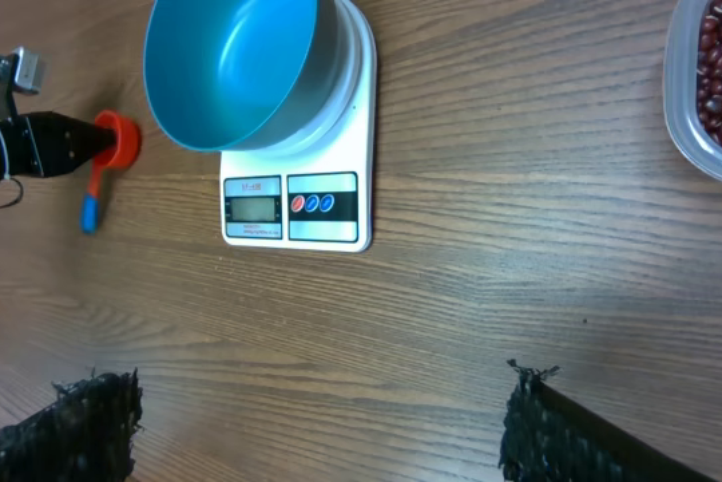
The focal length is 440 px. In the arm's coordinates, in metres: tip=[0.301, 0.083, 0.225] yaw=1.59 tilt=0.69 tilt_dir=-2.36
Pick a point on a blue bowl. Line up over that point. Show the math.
Blue bowl: at (239, 52)
Spot straight below the gripper: (498, 307)
Gap right in the image ≈ -0.202 m
Gap up in the image ≈ 0.211 m
Image right, in the arm's axes = (cos(yaw), sin(yaw)) = (cos(1.59), sin(1.59)) = (-0.019, 1.000)
Image up, in the arm's axes = (-sin(yaw), cos(yaw)) = (-1.000, -0.019)
Move = gap right * image right + gap up * image up = -0.202 * (-0.019, 1.000) + 0.211 * (-1.000, -0.019) = (-0.207, -0.206) m
Target = tip + move = (0.301, 0.083) + (-0.207, -0.206) = (0.094, -0.123) m
Distance to move = sqrt((-0.207)^2 + (-0.206)^2) = 0.292 m
Lined up to begin with (within 0.02 m)? 0.292 >= 0.02, so no
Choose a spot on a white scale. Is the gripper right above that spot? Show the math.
White scale: at (296, 185)
Spot straight below the gripper: (498, 307)
Gap right in the image ≈ -0.155 m
Gap up in the image ≈ 0.094 m
Image right, in the arm's axes = (cos(yaw), sin(yaw)) = (cos(1.59), sin(1.59)) = (-0.019, 1.000)
Image up, in the arm's axes = (-sin(yaw), cos(yaw)) = (-1.000, -0.019)
Move = gap right * image right + gap up * image up = -0.155 * (-0.019, 1.000) + 0.094 * (-1.000, -0.019) = (-0.091, -0.157) m
Target = tip + move = (0.301, 0.083) + (-0.091, -0.157) = (0.210, -0.074) m
Distance to move = sqrt((-0.091)^2 + (-0.157)^2) = 0.181 m
Lined up (within 0.02 m)? 0.181 >= 0.02, so no
